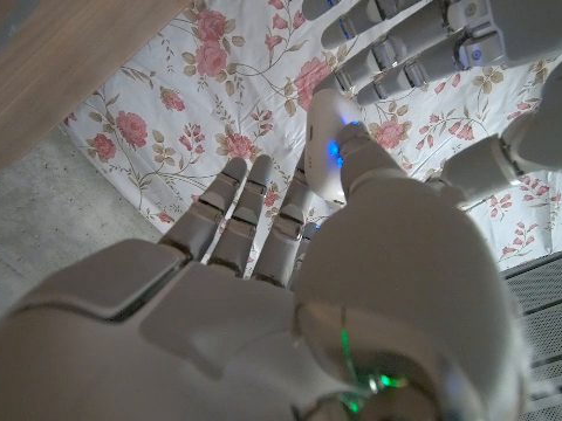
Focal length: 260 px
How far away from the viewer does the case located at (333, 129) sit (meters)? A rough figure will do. 0.13 m.
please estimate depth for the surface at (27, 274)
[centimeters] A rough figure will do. 49 cm.
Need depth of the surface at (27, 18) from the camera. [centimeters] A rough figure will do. 23 cm.
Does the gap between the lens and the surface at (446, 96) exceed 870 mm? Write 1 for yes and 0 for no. 0
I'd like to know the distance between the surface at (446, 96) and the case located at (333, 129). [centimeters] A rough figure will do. 50 cm.
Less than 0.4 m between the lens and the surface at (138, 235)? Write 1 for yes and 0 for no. 0
